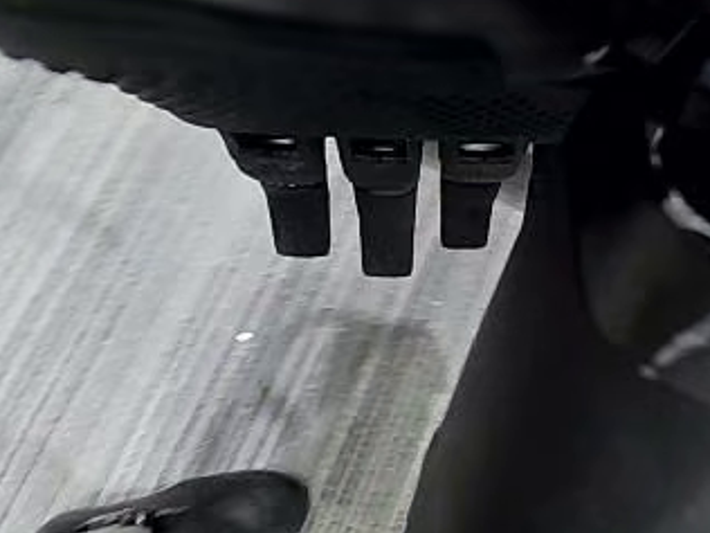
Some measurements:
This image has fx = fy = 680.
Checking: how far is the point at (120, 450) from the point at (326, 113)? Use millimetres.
I'd say 585 millimetres.
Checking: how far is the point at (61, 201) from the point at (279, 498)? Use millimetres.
I'd say 315 millimetres.
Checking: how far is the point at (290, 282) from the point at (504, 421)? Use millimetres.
I'd say 569 millimetres.
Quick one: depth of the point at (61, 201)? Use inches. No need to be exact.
About 25 inches.
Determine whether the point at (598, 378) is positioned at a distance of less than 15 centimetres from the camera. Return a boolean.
true
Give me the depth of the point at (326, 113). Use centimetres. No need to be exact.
Roughly 8 centimetres from the viewpoint.
